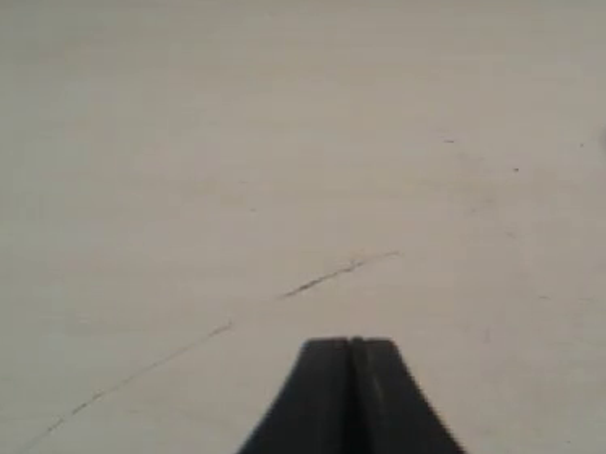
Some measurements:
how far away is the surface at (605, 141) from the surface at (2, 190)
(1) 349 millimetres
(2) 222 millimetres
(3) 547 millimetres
(1) 349 millimetres
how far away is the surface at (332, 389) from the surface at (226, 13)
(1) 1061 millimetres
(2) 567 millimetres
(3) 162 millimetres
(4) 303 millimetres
(2) 567 millimetres
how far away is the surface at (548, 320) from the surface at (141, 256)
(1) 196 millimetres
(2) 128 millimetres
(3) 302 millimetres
(1) 196 millimetres
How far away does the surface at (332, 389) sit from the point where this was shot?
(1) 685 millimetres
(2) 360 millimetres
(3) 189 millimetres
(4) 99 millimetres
(4) 99 millimetres
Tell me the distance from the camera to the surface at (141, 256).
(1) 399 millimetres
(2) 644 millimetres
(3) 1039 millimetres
(1) 399 millimetres
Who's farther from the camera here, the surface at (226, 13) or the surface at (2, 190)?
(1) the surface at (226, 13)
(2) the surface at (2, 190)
(1) the surface at (226, 13)
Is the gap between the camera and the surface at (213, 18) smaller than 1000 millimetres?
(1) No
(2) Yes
(2) Yes
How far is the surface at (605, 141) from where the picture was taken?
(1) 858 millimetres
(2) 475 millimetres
(2) 475 millimetres
